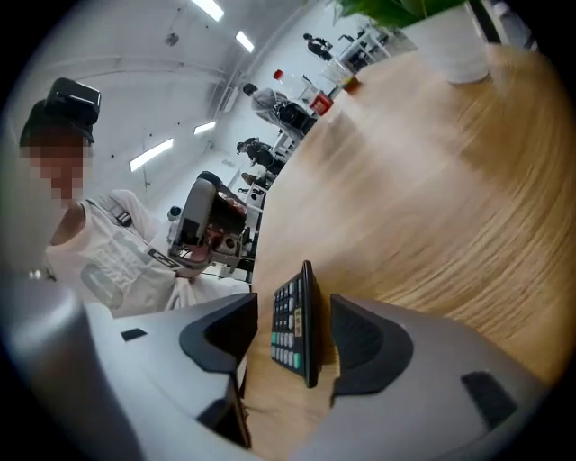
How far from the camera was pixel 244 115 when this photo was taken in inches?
163.94

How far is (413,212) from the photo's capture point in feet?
0.35

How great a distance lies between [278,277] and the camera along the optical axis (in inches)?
11.86

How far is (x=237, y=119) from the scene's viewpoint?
13.939 feet
